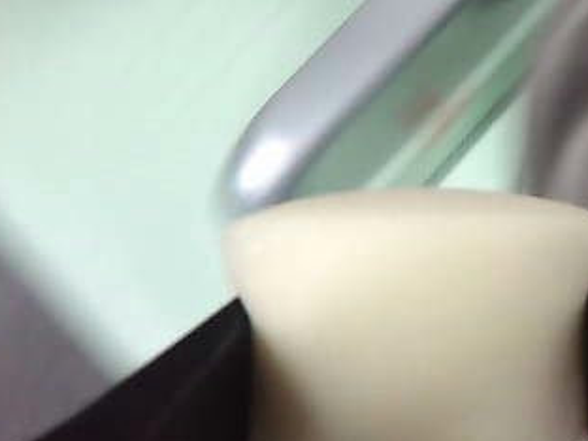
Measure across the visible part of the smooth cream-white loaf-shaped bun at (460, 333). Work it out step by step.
Physical span ≈ 4.2 cm
Opposite edges: (257, 343), (581, 328)
Apparent span = √((581 - 257)² + (343 - 328)²) = 324 px
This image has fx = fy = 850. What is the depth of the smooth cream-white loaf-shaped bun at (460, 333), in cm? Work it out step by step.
Distance = focal length · physical span / apparent span = 850 · 4.2 / 324 = 11.0 cm
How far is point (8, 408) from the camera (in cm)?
34.0
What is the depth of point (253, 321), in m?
0.11
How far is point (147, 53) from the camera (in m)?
0.29
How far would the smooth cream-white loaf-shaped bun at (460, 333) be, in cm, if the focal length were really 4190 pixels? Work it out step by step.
Distance = focal length · physical span / apparent span = 4190 · 4.2 / 324 = 54.3 cm
